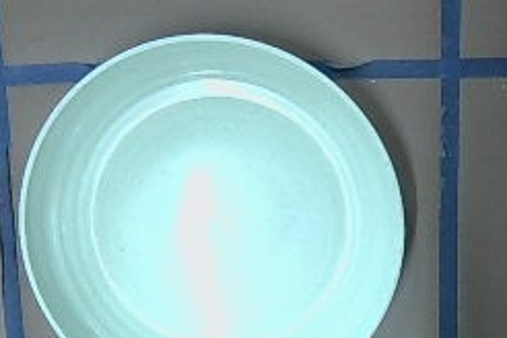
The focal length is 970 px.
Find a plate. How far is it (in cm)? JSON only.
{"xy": [215, 211], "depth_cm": 51.0}
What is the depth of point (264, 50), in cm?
47.5
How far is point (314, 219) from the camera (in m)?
0.509
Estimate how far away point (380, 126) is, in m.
0.505
